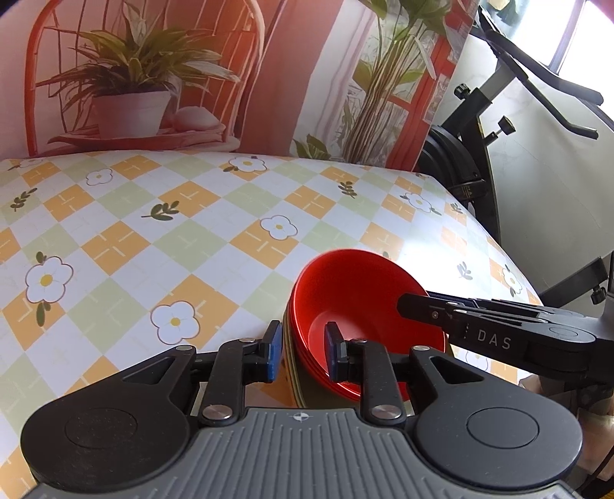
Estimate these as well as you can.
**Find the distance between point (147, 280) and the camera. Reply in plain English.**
It's roughly 23.8 cm from the lens.

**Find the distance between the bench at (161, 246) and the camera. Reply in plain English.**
It's roughly 26.9 cm from the lens.

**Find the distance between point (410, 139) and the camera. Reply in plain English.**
It's roughly 70.3 cm from the lens.

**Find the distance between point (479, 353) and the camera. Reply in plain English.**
It's roughly 13.4 cm from the lens.

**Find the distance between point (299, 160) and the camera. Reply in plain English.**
It's roughly 48.1 cm from the lens.

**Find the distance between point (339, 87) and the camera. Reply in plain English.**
It's roughly 53.3 cm from the lens.

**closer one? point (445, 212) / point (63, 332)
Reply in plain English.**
Point (63, 332) is in front.

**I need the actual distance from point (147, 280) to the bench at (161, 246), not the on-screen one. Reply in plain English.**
Looks like 4.5 cm.

